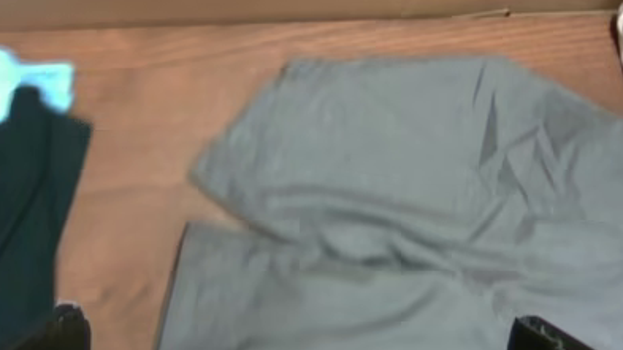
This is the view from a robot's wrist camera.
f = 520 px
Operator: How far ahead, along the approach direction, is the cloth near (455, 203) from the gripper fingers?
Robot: approx. 36.5 cm
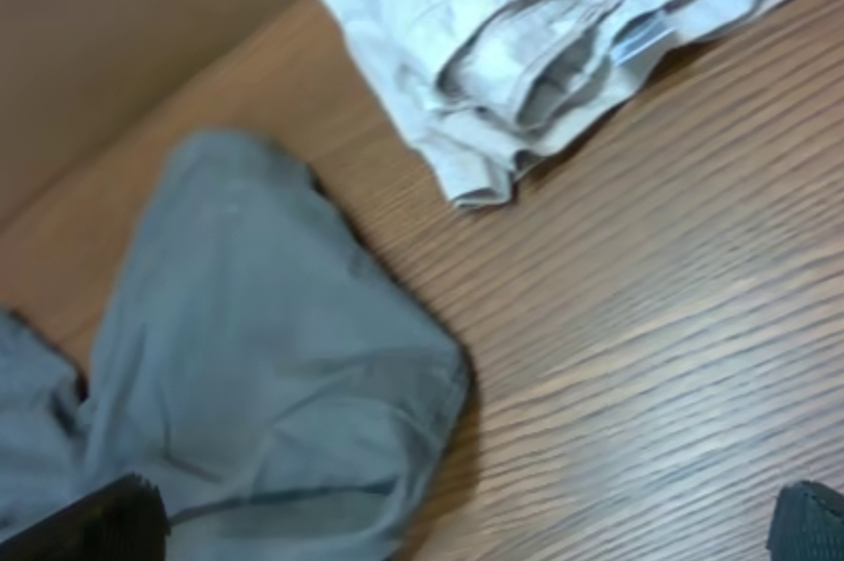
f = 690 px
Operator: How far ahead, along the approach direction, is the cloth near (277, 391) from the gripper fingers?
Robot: approx. 30.6 cm
